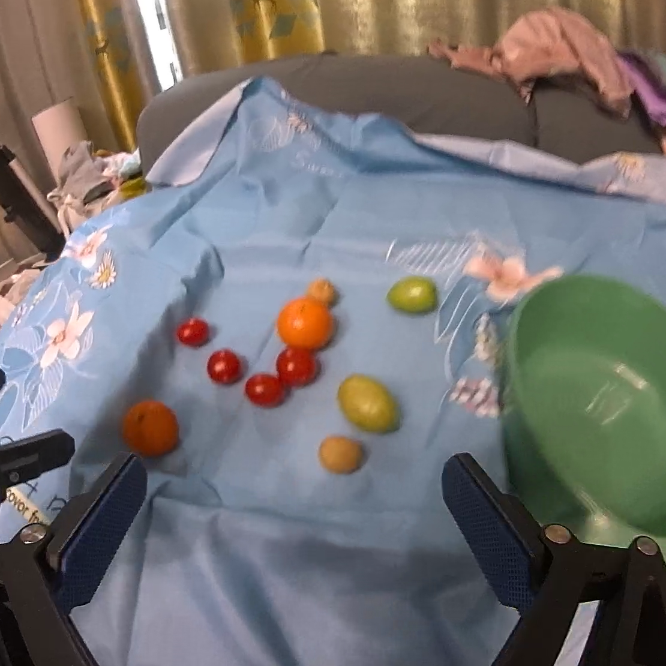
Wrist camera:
The real width of the tan fruit is roughly 29mm.
The distance of the grey sofa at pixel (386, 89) from the tan fruit at pixel (340, 452) is about 577mm.
The photo places the tan fruit at a depth of 222mm.
